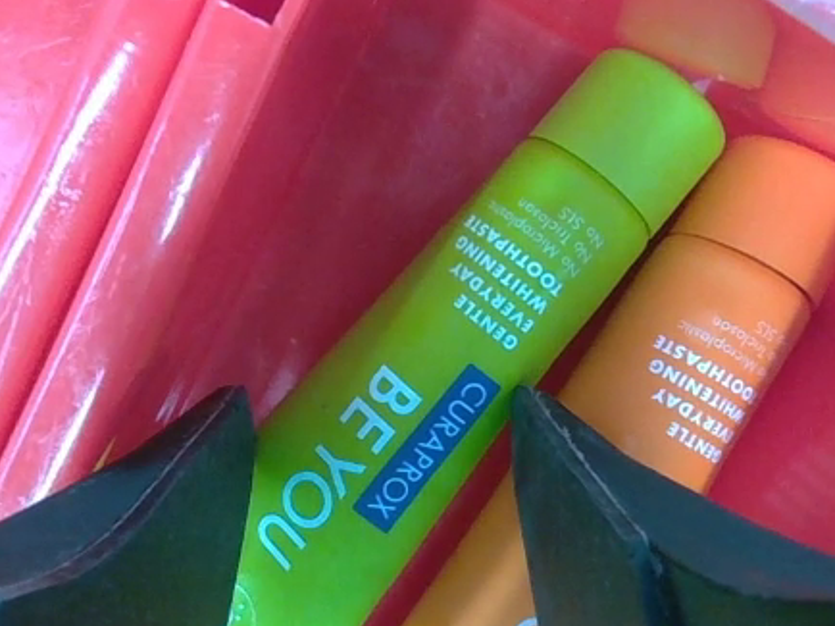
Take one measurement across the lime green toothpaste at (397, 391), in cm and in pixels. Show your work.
Physical span: about 3.0 cm
Edges: (337, 346), (482, 454)
Apparent span = sqrt((482 - 337)^2 + (454 - 346)^2) = 181 px
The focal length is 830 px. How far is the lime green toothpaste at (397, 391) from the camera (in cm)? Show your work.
Distance = focal length * physical span / apparent span = 830 * 3.0 / 181 = 13.8 cm
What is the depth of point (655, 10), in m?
0.12
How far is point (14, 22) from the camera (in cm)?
16.4
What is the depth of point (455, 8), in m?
0.16
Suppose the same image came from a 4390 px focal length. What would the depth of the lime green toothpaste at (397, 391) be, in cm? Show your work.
Distance = focal length * physical span / apparent span = 4390 * 3.0 / 181 = 72.8 cm
